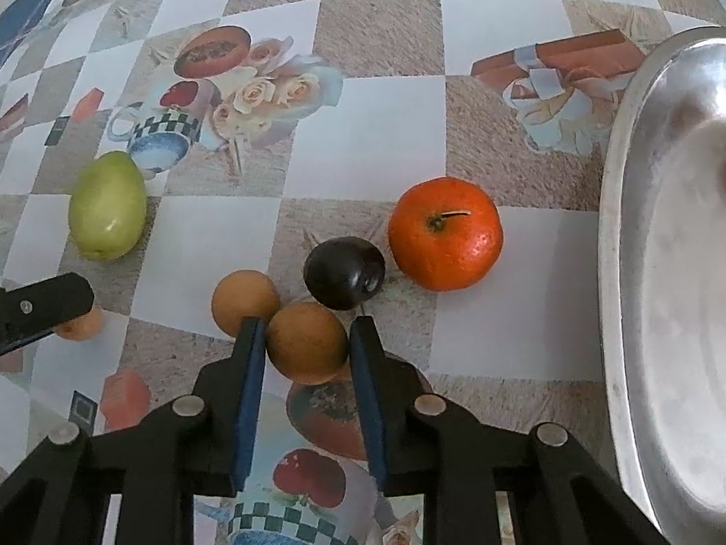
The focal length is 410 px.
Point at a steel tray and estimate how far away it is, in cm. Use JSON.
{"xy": [632, 233], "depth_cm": 10.6}
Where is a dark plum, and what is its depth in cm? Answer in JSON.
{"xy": [345, 271], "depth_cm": 12.6}
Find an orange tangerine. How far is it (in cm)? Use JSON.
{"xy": [445, 243], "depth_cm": 11.5}
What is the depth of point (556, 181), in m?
0.13
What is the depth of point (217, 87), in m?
0.21
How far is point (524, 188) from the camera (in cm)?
13.8
